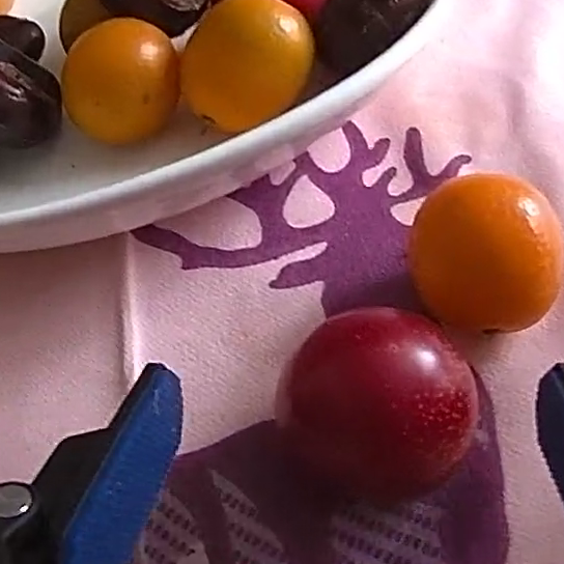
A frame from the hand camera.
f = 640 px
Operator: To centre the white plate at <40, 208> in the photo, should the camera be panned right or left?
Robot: left
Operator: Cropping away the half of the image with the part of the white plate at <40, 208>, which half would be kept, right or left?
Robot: right
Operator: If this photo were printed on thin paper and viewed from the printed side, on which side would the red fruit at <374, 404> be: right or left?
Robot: right
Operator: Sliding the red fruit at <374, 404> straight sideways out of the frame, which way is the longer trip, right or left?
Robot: left
